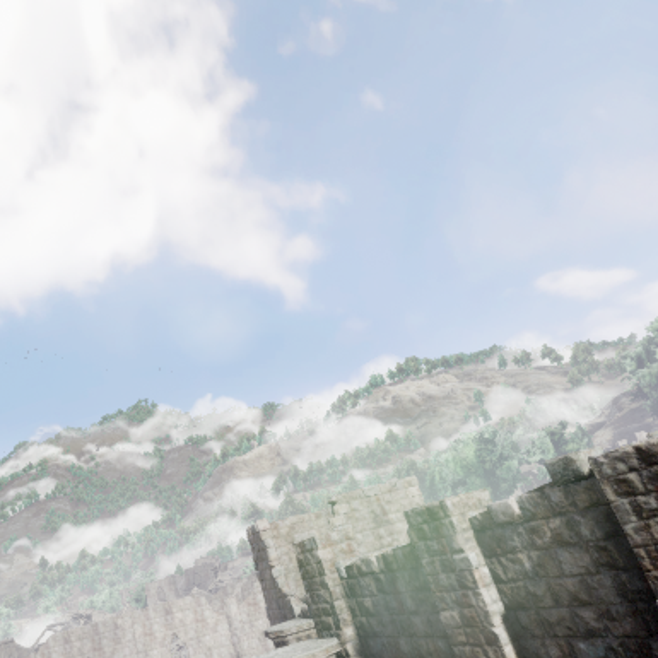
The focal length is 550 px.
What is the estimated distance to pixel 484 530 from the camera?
10548mm

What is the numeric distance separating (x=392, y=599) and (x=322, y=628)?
2828 mm

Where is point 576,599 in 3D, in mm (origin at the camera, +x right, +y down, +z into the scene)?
(3971, 4506, 9152)

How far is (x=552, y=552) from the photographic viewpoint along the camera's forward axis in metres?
9.49

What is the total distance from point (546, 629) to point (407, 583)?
330cm

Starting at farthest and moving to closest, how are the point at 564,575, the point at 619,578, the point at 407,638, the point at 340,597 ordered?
the point at 340,597
the point at 407,638
the point at 564,575
the point at 619,578

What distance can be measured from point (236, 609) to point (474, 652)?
42.1m

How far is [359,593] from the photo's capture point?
13468 mm

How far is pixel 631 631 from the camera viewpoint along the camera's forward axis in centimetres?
850

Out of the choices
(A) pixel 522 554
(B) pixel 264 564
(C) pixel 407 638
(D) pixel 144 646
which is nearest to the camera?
(A) pixel 522 554

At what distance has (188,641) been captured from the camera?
45472mm

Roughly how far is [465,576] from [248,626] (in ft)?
140

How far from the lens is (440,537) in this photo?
10868 mm

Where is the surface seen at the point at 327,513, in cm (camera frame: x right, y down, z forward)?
(-24, 952, 2695)

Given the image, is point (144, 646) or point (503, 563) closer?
point (503, 563)

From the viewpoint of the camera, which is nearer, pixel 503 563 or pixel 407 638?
pixel 503 563

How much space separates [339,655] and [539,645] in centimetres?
587

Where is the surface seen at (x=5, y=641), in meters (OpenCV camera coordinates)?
(-38.29, 37.41, 57.50)

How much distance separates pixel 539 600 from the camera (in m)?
9.66

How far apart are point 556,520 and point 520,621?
7.01ft

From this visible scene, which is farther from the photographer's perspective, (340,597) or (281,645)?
(281,645)

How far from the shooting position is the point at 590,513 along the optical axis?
29.6 feet

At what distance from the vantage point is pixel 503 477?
196 ft
